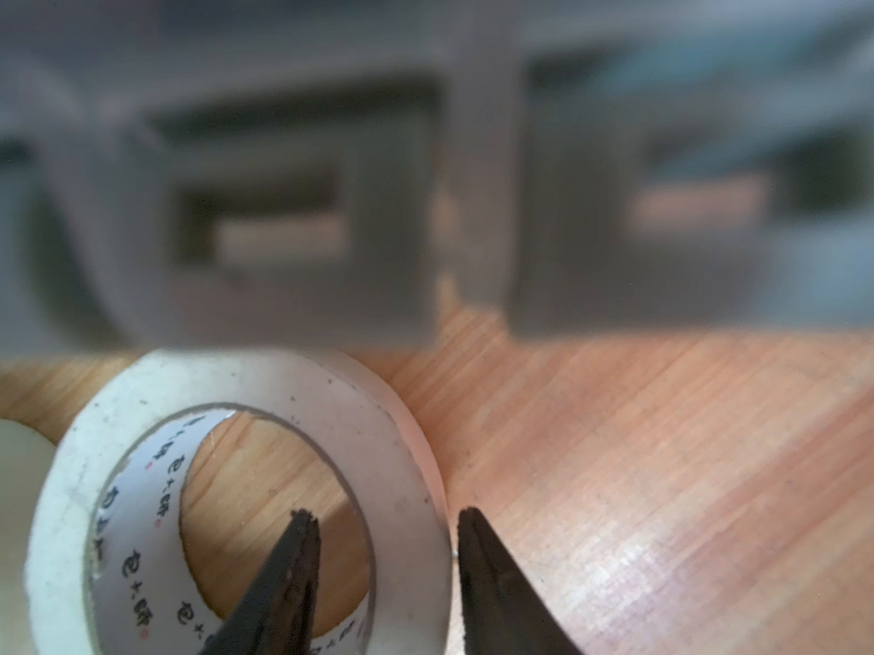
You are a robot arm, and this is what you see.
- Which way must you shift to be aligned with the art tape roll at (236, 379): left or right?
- Left
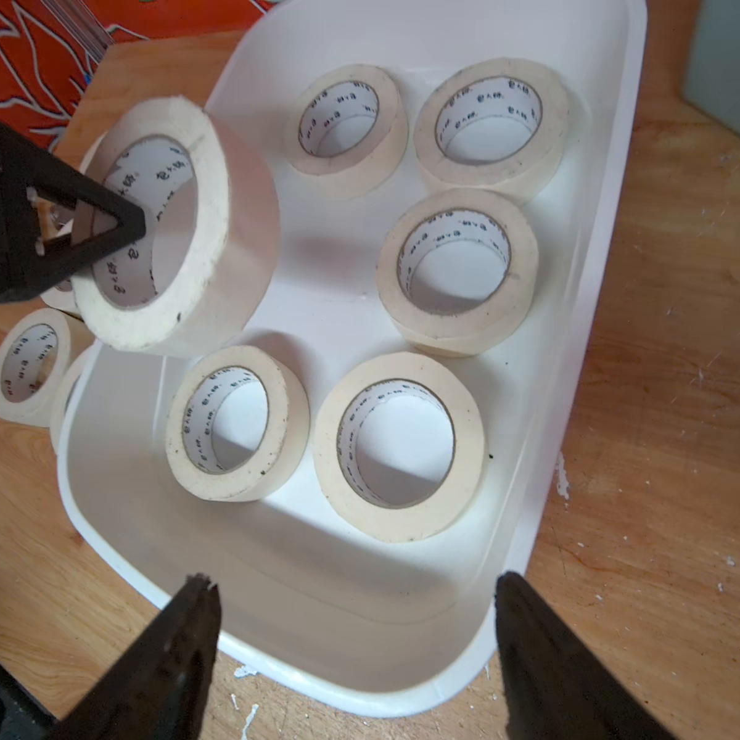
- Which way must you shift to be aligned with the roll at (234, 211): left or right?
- Left
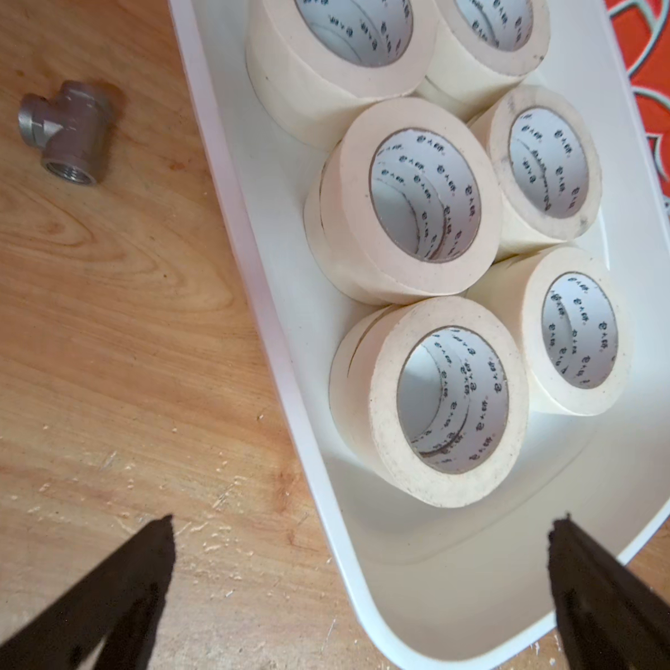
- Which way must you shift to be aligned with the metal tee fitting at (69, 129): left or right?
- Left
